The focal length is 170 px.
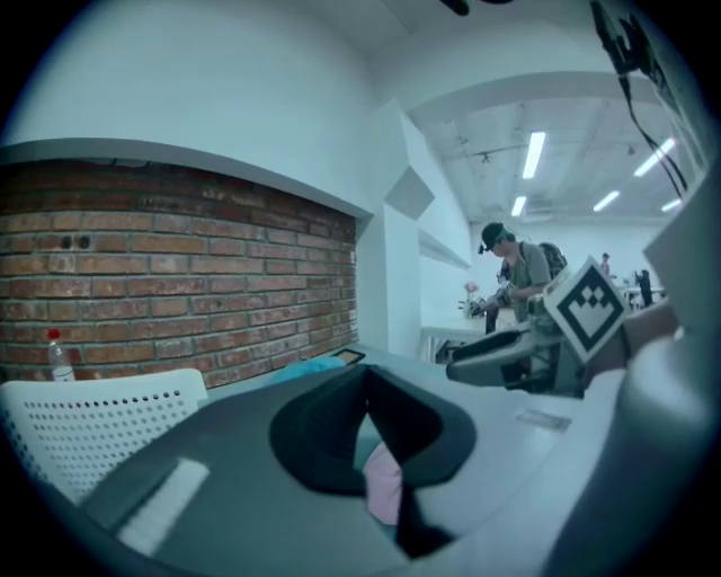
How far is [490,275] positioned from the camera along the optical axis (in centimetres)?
387.7

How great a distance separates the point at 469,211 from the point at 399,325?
4.697 m

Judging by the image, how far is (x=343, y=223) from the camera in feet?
2.777

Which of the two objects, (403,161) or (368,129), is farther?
(368,129)

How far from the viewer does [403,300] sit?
0.918 m

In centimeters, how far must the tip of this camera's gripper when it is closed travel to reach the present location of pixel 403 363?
59.8

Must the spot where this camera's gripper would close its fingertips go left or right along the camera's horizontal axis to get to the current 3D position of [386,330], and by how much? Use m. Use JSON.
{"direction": "right", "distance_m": 0.110}

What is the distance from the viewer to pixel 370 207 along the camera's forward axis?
0.806m

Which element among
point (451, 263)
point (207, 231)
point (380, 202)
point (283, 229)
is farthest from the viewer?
point (451, 263)

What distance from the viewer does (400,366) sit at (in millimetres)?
593

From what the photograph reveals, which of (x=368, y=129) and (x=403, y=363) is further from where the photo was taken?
(x=368, y=129)

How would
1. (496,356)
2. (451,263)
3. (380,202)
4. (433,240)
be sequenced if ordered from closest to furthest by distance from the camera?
(496,356), (380,202), (433,240), (451,263)

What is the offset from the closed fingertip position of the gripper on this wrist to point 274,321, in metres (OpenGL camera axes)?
(-0.331, -0.091, -0.459)

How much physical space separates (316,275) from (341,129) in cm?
72.2

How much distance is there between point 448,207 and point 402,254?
6.870 ft

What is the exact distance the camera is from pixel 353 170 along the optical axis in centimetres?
71.3

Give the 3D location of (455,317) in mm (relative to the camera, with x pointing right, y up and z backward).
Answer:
(810, -307, -1356)

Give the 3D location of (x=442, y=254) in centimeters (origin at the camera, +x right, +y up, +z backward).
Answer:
(116.7, 41.4, -234.5)

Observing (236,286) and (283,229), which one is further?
(283,229)

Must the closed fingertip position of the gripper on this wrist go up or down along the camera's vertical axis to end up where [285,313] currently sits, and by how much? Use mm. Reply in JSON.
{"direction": "down", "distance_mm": 67}

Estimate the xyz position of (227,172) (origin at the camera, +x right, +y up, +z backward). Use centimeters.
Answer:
(-41.5, 33.4, -38.1)

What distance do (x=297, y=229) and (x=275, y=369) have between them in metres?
0.556

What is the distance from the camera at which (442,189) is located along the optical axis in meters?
2.142

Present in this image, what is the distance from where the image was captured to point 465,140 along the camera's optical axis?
5.775 ft

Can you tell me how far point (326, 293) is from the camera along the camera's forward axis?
760 mm

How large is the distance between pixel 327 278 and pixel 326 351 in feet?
1.104

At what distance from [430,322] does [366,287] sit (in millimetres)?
646
